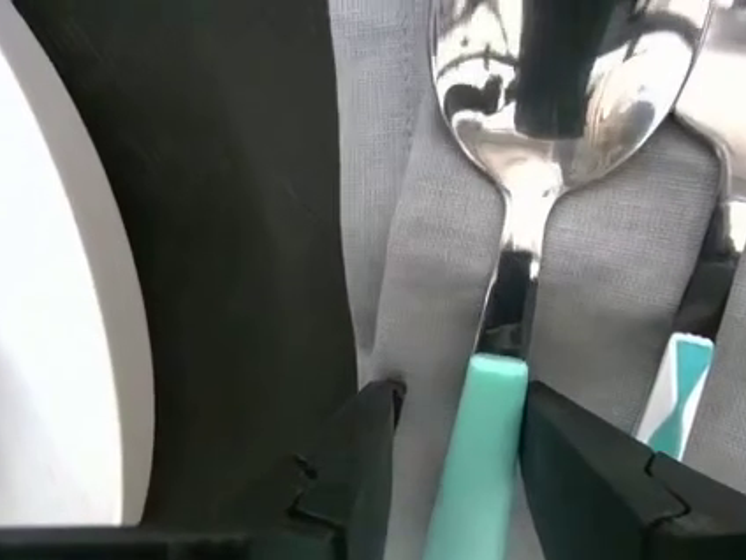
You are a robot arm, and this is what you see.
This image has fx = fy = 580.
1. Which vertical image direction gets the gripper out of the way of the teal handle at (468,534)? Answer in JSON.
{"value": "up"}
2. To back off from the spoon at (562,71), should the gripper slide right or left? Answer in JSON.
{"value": "left"}
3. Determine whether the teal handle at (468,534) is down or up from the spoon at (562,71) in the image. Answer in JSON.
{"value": "down"}
